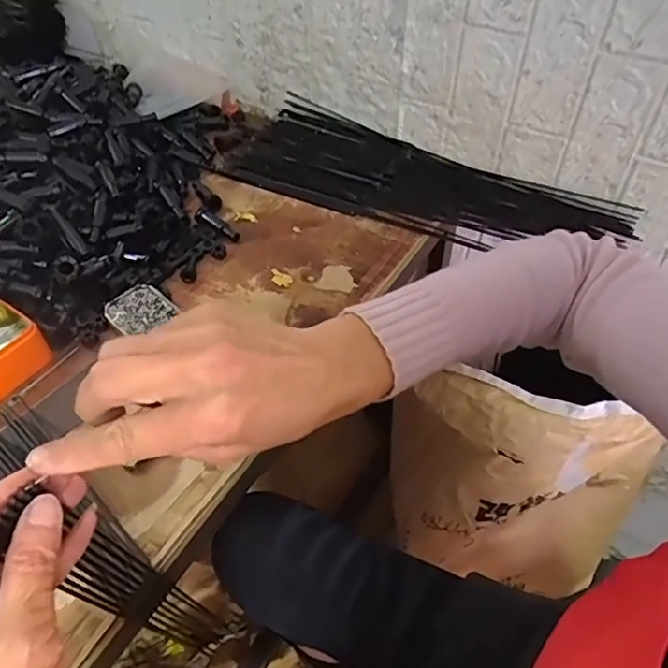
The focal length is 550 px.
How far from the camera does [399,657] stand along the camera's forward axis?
0.488 meters

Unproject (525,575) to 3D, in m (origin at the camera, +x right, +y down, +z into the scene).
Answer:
(0.356, 0.450, 1.017)

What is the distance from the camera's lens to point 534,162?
67.3cm

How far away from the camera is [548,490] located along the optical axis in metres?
0.763

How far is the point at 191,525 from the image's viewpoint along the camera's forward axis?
0.452 metres

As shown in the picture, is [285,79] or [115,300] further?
[285,79]

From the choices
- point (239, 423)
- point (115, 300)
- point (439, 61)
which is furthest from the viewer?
point (439, 61)

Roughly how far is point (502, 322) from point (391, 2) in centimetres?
45.7

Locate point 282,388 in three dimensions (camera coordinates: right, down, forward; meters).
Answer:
(-0.025, 0.027, 0.265)

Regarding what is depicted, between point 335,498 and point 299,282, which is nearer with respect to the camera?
point 299,282

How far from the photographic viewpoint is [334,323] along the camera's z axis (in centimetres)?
31.1

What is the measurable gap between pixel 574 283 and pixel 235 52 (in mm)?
652

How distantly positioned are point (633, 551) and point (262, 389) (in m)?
1.110

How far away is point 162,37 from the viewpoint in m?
0.863

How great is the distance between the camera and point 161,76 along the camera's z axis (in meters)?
0.849

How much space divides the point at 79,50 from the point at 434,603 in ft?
3.428

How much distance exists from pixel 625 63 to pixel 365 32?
306 mm

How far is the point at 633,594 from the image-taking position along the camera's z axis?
10.62 inches

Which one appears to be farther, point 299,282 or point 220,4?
point 220,4

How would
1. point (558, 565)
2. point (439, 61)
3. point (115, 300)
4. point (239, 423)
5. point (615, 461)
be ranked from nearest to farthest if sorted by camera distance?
point (239, 423) < point (115, 300) < point (439, 61) < point (615, 461) < point (558, 565)

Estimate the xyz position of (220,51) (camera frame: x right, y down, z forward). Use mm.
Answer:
(-170, -421, 816)

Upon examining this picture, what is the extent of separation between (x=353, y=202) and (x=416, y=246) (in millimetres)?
109

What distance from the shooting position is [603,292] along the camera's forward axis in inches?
14.53
